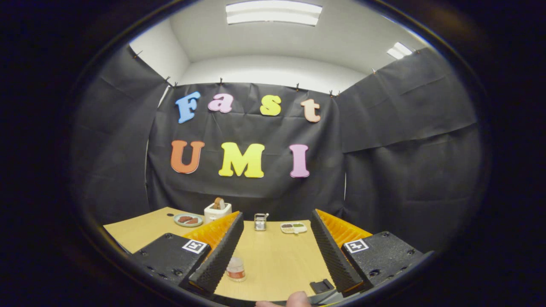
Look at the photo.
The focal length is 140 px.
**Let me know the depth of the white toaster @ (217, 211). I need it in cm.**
64.4cm

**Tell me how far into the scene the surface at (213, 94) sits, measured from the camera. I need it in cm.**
124.3cm

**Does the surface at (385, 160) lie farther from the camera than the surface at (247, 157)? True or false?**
false

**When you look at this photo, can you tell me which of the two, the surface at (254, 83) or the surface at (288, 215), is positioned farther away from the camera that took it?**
the surface at (254, 83)

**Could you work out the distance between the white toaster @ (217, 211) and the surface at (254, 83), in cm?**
145.5cm

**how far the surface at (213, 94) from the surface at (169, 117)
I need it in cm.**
56.1cm

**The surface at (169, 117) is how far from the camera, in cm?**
110.6cm

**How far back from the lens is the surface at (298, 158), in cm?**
112.6cm

